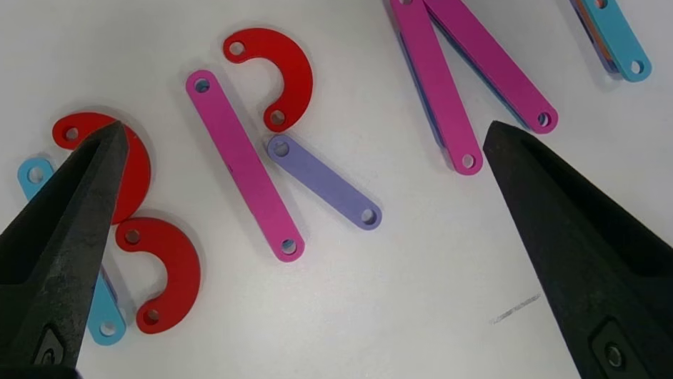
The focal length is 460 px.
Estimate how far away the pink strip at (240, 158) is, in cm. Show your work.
Real size ~ 13.1 cm
Edge pixels: (194, 72), (294, 259)
Apparent size = sqrt((294 - 194)**2 + (259 - 72)**2) = 212 px
Distance = focal length * real size / apparent size = 460 * 13.1 / 212 = 28.4 cm
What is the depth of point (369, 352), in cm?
29.9
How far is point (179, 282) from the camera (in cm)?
28.3
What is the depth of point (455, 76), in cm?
30.8
